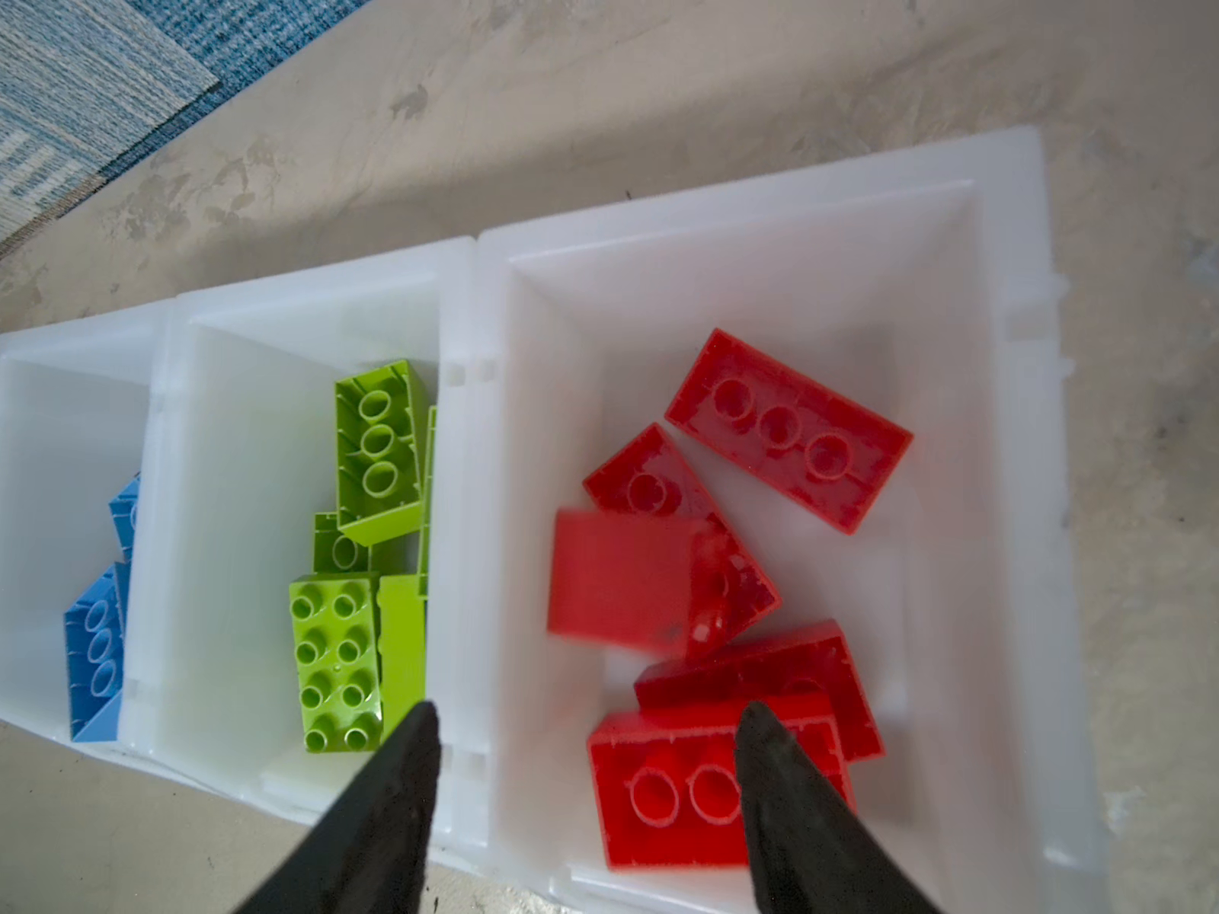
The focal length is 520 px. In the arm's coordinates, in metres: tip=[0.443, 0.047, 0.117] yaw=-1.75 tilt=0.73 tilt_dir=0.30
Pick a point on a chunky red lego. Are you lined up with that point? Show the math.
Chunky red lego: pixel (813, 442)
Where the gripper would land if it went straight down: (667, 665)
Offset right in the picture: about 0.045 m
Offset up in the picture: about 0.061 m
Picture right, in the arm's axes = (cos(yaw), sin(yaw)) = (cos(-1.75), sin(-1.75)) = (-0.178, -0.984)
Picture up, in the arm's axes = (-sin(yaw), cos(yaw)) = (0.984, -0.178)
Move = offset right * picture right + offset up * picture up = 0.045 * (-0.178, -0.984) + 0.061 * (0.984, -0.178) = (0.052, -0.055) m
Goal = tip + move = (0.443, 0.047) + (0.052, -0.055) = (0.495, -0.008) m
Length of the move = sqrt(0.052^2 + (-0.055)^2) = 0.076 m
Lined up (within 0.02 m)? 0.076 >= 0.02, so no
